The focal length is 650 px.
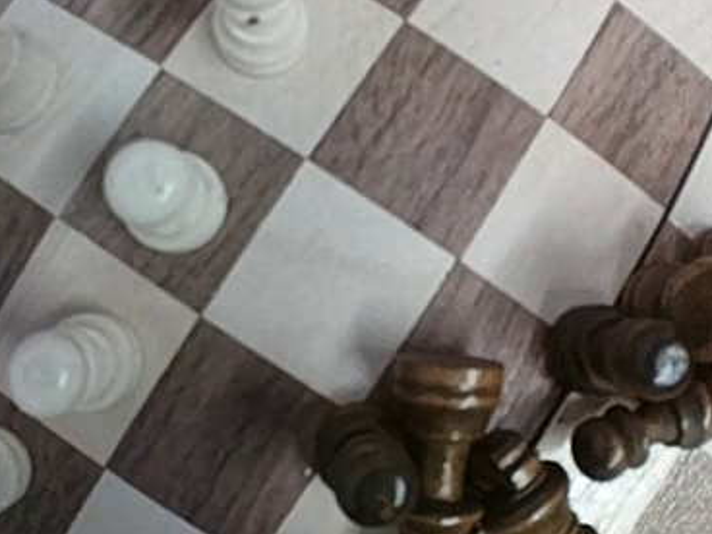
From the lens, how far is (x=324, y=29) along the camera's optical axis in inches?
4.20

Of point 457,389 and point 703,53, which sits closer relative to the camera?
point 457,389

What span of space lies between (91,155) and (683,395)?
0.105m

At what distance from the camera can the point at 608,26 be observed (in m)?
0.113

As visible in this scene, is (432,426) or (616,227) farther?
(616,227)

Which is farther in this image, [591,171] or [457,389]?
[591,171]

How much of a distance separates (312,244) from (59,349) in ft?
0.145

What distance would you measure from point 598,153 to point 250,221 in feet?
0.204

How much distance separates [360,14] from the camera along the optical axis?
0.108 meters

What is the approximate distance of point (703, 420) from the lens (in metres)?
0.094

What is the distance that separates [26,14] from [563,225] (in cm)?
10.3

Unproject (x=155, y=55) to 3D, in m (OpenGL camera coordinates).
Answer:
(-0.033, 0.036, -0.104)

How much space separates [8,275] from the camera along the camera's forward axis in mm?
99

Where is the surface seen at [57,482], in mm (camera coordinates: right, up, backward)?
(-50, -36, -98)

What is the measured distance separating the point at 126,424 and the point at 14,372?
3.0cm

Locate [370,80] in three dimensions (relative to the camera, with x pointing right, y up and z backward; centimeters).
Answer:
(0.3, 3.1, -10.7)

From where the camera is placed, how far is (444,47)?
0.109 meters

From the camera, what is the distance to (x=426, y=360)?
0.092m

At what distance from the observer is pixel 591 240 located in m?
0.110

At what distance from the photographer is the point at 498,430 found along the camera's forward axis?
0.316 feet

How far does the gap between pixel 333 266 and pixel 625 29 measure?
72mm
